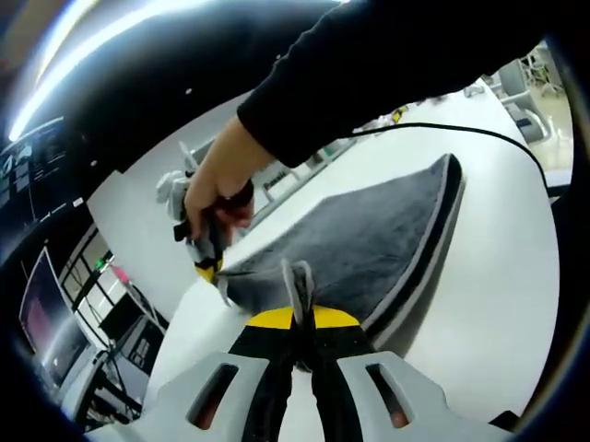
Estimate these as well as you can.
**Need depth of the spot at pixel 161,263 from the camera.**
Around 212.9 centimetres.

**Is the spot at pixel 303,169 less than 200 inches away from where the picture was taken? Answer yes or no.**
Yes.

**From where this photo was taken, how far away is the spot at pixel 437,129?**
Around 40.6 centimetres.

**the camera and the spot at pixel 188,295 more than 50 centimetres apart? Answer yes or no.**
Yes.

